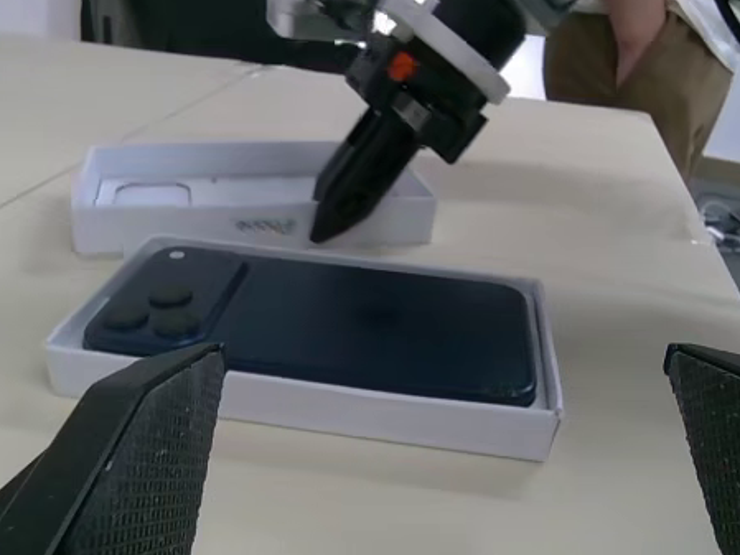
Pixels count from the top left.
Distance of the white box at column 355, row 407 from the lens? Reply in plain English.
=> The camera is 21.0cm from the white box at column 355, row 407.
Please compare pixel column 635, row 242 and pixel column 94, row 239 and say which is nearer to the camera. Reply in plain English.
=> Should be pixel column 94, row 239.
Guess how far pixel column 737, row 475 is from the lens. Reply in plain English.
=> The camera is 8.0cm from pixel column 737, row 475.
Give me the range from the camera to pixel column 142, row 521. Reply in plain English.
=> The depth is 7.1cm.
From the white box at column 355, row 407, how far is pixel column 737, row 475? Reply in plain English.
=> Estimated: 14.0cm.
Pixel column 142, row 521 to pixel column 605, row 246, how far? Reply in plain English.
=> ~33.8cm
